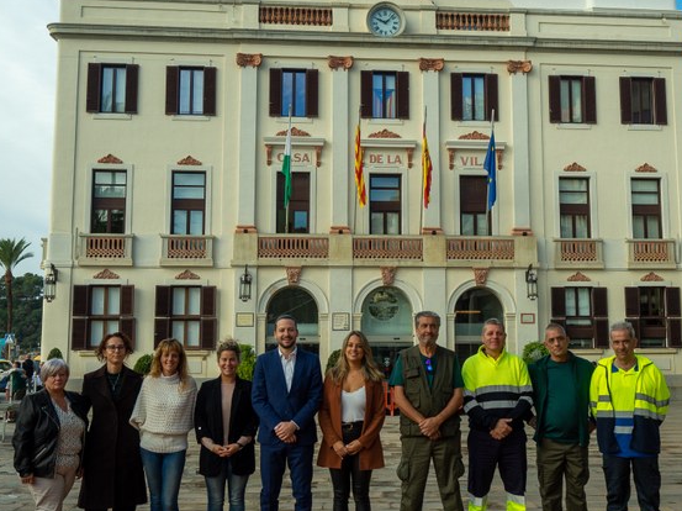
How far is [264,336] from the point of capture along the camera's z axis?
2849cm

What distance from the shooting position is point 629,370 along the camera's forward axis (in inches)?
309

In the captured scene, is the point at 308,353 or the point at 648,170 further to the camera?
the point at 648,170

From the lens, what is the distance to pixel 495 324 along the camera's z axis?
785cm

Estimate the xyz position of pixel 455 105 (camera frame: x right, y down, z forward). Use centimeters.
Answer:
(407, -532, 2972)

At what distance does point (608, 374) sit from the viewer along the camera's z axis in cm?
792

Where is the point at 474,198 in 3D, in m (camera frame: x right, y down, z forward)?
(4.69, -2.02, 29.57)

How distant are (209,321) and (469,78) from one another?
12.5 metres

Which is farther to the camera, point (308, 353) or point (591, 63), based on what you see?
point (591, 63)

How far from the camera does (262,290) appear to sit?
28.4 metres

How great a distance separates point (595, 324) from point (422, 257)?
6.50 m

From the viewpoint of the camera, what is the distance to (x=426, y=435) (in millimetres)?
7632

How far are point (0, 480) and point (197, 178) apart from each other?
17054 mm

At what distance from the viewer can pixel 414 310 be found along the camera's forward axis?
29193 millimetres

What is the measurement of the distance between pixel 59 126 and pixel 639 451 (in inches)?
989

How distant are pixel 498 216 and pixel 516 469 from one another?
2211cm

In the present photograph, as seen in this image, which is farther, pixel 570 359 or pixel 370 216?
pixel 370 216

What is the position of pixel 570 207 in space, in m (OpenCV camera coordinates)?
(8.14, -1.69, 29.74)

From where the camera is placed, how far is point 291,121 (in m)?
29.2

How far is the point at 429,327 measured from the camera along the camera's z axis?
7.77 m

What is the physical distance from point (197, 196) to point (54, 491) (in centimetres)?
2198
